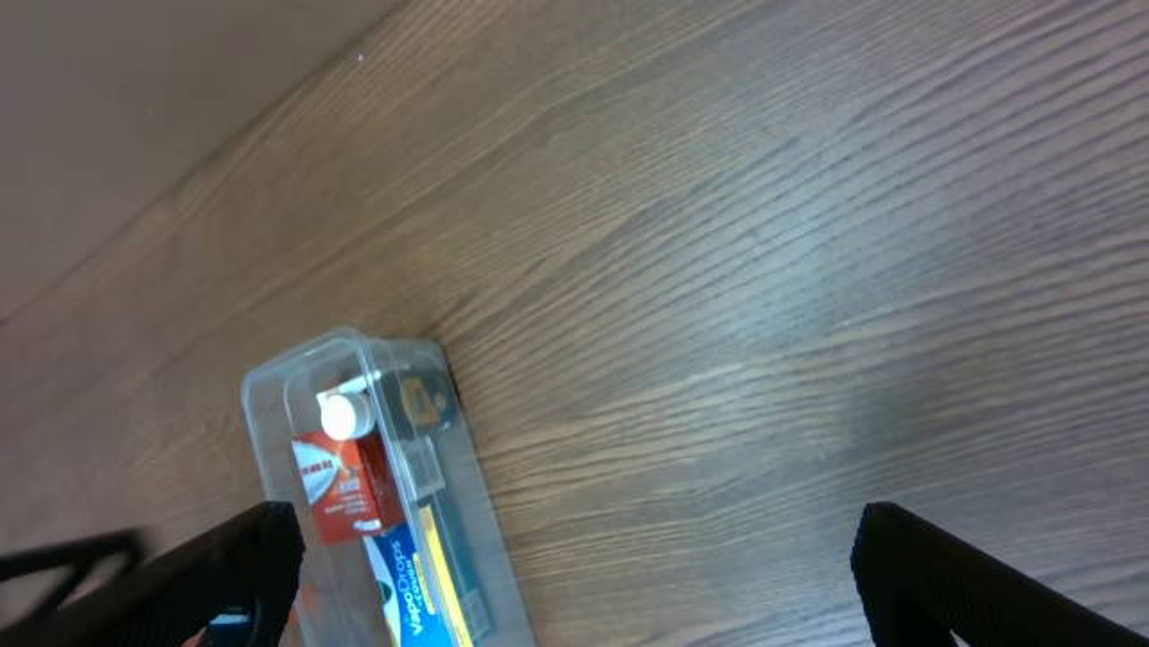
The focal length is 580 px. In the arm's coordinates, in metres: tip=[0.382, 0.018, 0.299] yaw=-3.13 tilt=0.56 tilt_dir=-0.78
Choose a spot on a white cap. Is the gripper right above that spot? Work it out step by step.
White cap: at (345, 410)
Going straight down, the gripper lands at: (764, 359)
Error right in the image ≈ -0.290 m
Error up in the image ≈ -0.047 m
Image right, in the arm's axes = (cos(yaw), sin(yaw)) = (cos(-3.13), sin(-3.13)) = (-1.000, -0.012)
Image up, in the arm's axes = (-sin(yaw), cos(yaw)) = (0.012, -1.000)
Move = error right * image right + error up * image up = -0.290 * (-1.000, -0.012) + (-0.047) * (0.012, -1.000) = (0.289, 0.050) m
Target = tip + move = (0.382, 0.018) + (0.289, 0.050) = (0.671, 0.068) m
Length of the move = sqrt(0.289^2 + 0.050^2) = 0.293 m
Lined up (within 0.02 m)? 0.293 >= 0.02, so no
